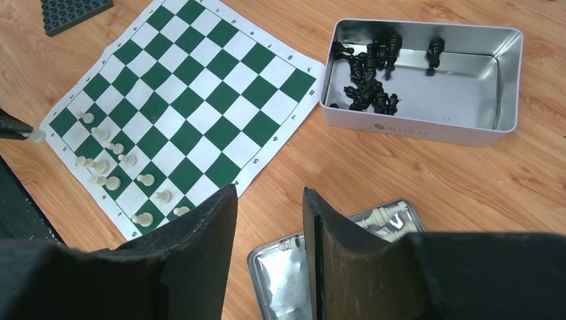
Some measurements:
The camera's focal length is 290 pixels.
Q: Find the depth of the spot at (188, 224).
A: 9.5 centimeters
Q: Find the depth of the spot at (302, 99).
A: 36.7 centimeters
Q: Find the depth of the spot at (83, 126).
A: 43.1 centimeters
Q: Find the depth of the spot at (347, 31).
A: 34.7 centimeters
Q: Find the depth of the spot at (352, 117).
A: 31.4 centimeters
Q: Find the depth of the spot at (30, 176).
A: 43.1 centimeters
